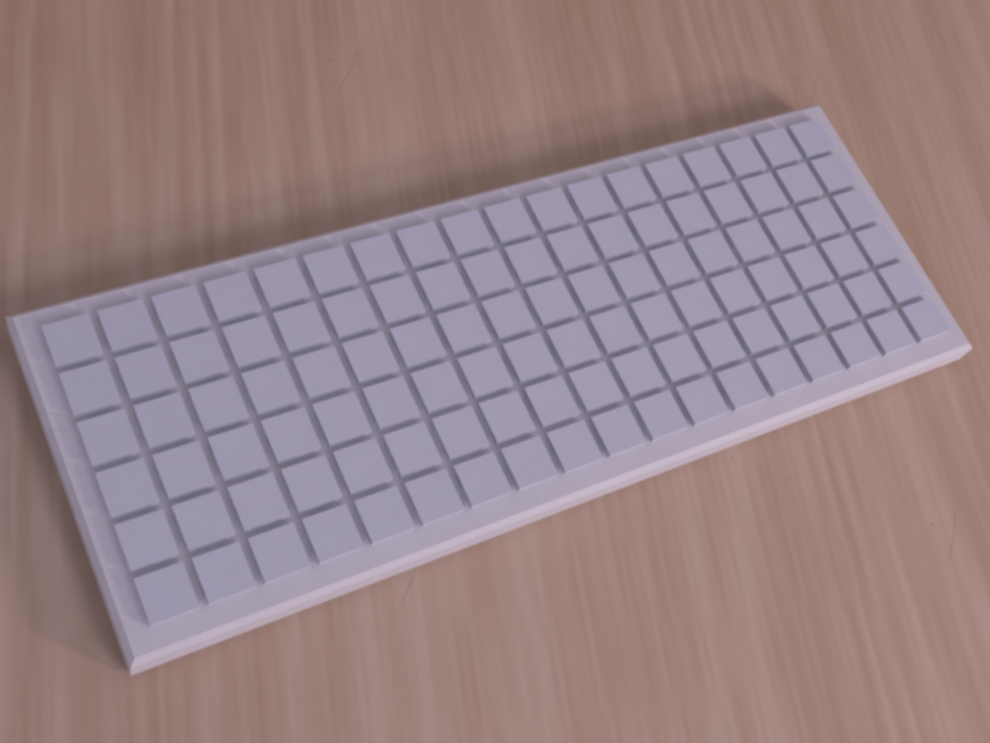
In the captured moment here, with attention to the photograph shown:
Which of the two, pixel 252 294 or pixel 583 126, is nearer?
pixel 252 294

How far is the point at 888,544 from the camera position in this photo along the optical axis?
1.650 ft

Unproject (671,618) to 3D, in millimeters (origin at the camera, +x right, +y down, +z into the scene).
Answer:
(64, 89, 467)

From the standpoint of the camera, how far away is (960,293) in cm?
56.9

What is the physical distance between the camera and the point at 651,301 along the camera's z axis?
505 millimetres

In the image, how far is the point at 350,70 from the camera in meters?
0.541

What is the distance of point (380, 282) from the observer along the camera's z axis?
48.3cm

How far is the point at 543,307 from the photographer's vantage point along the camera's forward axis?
0.492 meters

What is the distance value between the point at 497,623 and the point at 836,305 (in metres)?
0.196

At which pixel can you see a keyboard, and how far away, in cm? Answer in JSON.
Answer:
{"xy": [462, 371], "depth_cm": 47.2}

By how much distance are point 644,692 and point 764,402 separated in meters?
0.123

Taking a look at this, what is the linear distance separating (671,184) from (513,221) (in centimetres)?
7.4

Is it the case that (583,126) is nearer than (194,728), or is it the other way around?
(194,728)

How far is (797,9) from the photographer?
0.624m

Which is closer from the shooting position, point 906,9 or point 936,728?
point 936,728

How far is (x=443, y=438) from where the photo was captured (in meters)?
0.457

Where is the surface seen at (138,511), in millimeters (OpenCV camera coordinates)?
(-116, 46, 422)

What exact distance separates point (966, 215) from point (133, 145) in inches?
14.45
